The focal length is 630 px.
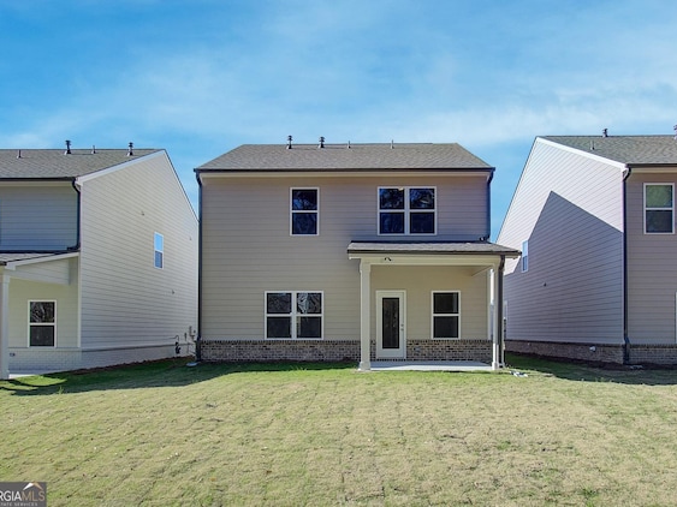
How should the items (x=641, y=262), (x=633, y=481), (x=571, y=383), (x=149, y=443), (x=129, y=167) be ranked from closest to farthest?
1. (x=633, y=481)
2. (x=149, y=443)
3. (x=571, y=383)
4. (x=641, y=262)
5. (x=129, y=167)

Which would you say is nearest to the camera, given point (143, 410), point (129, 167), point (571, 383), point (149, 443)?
point (149, 443)

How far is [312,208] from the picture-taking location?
18.0 m

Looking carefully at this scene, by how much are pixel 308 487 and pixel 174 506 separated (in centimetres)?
139

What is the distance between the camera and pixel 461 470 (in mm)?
7186

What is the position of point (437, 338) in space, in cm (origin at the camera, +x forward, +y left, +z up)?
(1745, -274, -236)

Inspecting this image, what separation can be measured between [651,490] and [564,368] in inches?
387

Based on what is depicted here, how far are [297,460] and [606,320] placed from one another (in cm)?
1216

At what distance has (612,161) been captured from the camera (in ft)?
53.9

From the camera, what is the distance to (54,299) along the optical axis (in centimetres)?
1703

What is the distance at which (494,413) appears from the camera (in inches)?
379

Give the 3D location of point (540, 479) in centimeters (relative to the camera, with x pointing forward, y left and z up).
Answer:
(692, -224, -251)

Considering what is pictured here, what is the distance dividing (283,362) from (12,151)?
38.2ft

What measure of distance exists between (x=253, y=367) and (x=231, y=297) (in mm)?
2358

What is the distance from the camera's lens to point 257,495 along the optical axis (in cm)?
670

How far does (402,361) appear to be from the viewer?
1724cm

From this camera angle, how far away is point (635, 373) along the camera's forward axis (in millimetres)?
14408

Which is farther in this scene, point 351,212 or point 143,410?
point 351,212

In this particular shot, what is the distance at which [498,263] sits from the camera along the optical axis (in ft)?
50.7

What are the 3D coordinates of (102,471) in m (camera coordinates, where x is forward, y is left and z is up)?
(7.36, 2.72, -2.52)

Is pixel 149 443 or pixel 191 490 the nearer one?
pixel 191 490

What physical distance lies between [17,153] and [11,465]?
15.7 metres

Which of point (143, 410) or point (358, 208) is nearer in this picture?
point (143, 410)
